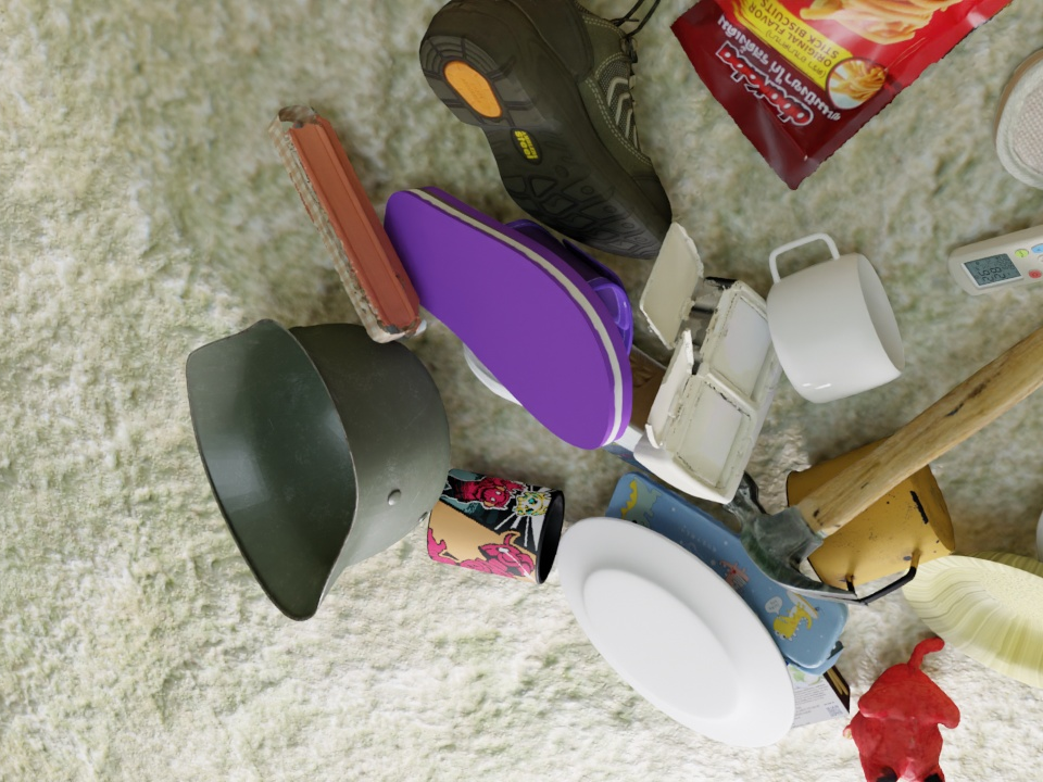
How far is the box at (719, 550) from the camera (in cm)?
79.2
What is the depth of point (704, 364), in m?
0.635
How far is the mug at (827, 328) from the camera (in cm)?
68.7
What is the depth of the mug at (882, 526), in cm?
74.5
